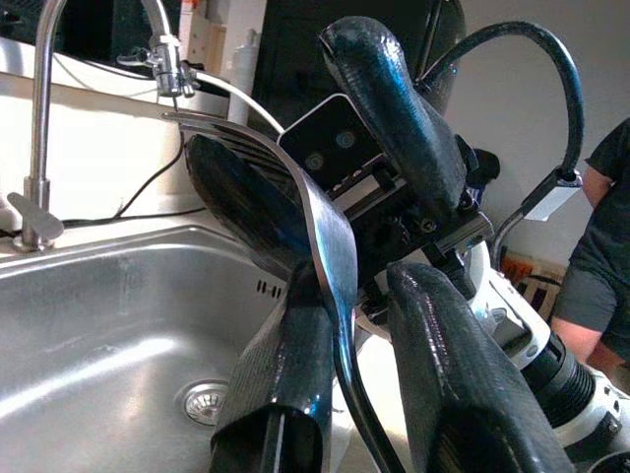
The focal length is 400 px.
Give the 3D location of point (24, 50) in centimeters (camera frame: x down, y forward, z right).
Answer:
(-21.0, 43.6, -32.4)

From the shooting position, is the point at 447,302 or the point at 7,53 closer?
the point at 447,302

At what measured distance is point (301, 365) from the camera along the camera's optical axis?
0.06m

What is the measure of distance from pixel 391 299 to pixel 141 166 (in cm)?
67.9

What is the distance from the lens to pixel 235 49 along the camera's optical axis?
0.67 meters

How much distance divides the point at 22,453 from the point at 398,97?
53.6cm

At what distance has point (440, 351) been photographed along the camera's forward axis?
0.07 meters

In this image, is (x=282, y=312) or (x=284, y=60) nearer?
(x=282, y=312)

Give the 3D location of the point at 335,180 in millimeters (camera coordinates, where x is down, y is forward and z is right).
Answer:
(-28, 190, 8)

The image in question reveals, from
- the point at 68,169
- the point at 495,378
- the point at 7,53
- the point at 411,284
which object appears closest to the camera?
the point at 495,378

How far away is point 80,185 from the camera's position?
22.96 inches

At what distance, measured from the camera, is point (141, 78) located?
0.58 m

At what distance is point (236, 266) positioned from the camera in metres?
0.63

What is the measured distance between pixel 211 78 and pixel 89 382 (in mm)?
430

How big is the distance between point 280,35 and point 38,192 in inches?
16.78

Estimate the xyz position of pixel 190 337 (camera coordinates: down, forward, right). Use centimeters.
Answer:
(15.9, 65.1, -20.8)

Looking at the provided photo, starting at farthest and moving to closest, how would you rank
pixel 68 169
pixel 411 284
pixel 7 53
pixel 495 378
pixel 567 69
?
1. pixel 68 169
2. pixel 7 53
3. pixel 567 69
4. pixel 411 284
5. pixel 495 378

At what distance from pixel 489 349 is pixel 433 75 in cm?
15.5

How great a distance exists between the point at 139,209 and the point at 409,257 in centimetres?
64.0

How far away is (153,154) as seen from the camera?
688mm

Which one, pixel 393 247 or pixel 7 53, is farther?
pixel 7 53

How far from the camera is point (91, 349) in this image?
1.818 ft

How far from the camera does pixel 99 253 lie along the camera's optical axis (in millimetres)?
533
